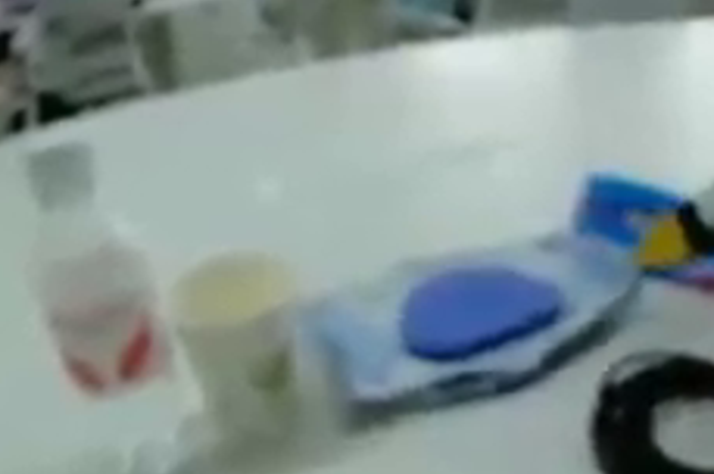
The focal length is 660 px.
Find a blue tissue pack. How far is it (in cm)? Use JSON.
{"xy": [357, 322], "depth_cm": 40.6}
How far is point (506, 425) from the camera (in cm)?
34.6
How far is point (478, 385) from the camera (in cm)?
36.8
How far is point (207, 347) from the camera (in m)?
0.304
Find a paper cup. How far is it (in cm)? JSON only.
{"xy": [238, 297], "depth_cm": 31.4}
